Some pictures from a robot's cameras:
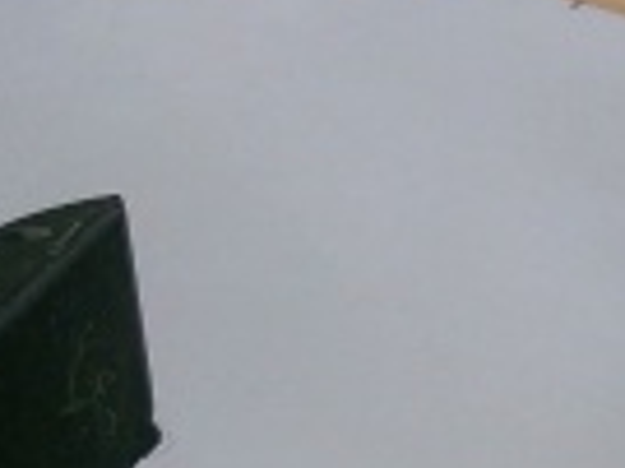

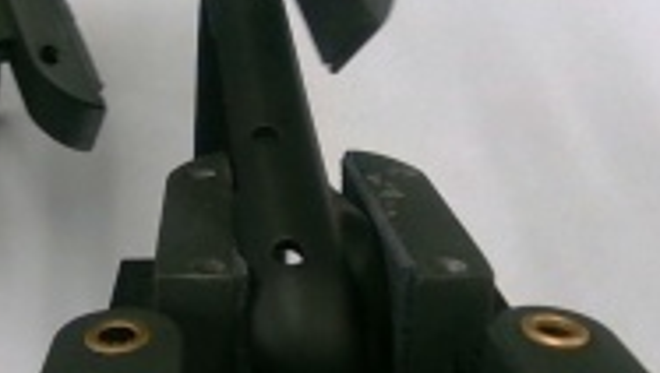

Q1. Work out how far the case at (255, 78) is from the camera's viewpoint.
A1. Approx. 11 centimetres.

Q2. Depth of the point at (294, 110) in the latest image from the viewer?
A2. Approx. 11 centimetres.

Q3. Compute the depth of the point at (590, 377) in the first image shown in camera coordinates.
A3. Approx. 28 centimetres.

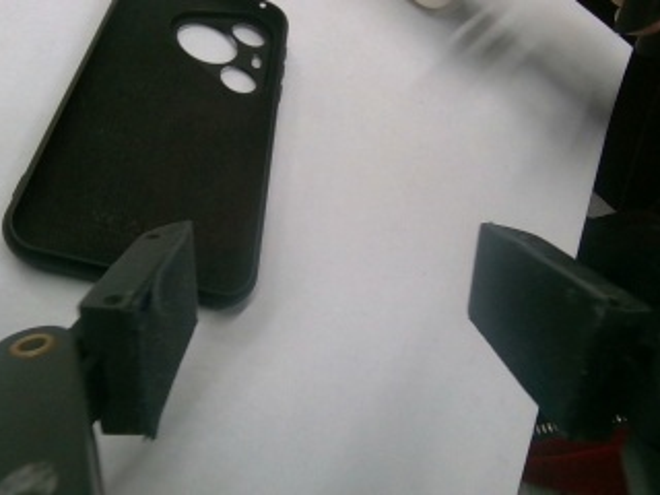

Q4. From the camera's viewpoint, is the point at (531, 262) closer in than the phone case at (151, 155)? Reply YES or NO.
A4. YES.

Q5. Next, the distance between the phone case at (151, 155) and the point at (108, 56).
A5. Approx. 5 centimetres.

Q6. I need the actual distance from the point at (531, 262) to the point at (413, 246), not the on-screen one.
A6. Approx. 12 centimetres.

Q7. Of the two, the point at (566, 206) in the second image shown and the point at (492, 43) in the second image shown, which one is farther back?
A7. The point at (492, 43) in the second image shown.

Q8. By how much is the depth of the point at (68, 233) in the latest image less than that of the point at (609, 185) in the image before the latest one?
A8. 17 centimetres.

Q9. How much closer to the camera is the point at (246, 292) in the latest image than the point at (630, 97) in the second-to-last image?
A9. 17 centimetres.

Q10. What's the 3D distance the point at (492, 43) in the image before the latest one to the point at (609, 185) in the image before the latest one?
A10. Approx. 9 centimetres.

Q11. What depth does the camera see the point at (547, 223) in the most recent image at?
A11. Approx. 26 centimetres.

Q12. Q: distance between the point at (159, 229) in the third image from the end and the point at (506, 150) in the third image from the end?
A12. Approx. 13 centimetres.

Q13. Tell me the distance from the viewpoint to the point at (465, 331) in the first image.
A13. Approx. 30 centimetres.

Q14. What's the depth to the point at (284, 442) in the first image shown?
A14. Approx. 31 centimetres.

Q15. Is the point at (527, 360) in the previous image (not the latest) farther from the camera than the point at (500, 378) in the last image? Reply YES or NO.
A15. NO.

